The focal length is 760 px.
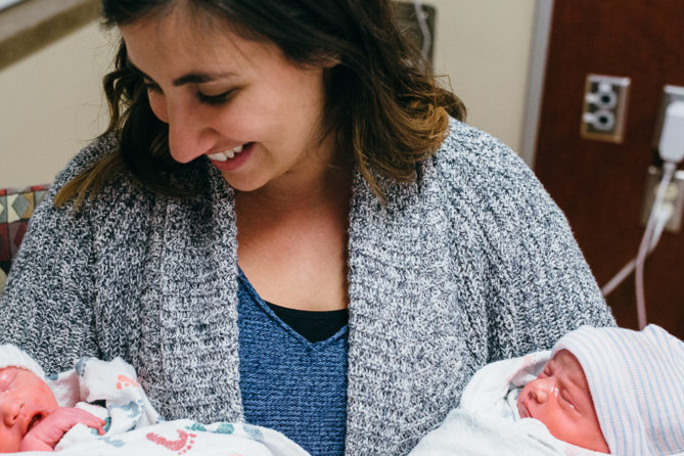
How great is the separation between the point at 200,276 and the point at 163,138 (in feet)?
0.64

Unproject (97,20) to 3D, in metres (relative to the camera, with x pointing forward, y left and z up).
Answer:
(2.17, 0.72, 0.61)

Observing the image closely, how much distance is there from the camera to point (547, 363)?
1.04 metres

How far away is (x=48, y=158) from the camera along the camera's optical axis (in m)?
2.09

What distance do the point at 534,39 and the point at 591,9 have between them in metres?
0.15

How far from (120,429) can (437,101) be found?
620mm

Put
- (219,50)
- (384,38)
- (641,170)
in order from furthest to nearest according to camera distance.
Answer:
(641,170) > (384,38) > (219,50)

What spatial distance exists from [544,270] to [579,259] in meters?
0.06

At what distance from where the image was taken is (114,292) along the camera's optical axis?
3.42 feet

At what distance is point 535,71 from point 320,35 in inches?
48.4

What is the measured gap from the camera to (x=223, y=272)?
101 centimetres

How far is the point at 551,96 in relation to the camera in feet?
6.50

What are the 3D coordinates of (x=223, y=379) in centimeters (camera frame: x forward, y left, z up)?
(99, 15, -20)

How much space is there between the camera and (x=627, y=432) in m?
0.96

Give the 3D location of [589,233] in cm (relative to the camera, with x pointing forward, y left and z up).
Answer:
(208, -66, -1)

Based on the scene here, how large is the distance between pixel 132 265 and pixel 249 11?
1.38 feet

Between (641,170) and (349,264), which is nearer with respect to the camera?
(349,264)

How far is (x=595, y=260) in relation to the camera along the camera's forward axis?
2.10m

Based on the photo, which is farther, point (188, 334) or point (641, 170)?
point (641, 170)

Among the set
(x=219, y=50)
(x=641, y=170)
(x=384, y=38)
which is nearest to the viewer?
(x=219, y=50)

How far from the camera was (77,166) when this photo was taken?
108cm

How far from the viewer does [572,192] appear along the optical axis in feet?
6.75

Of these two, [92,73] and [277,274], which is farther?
[92,73]
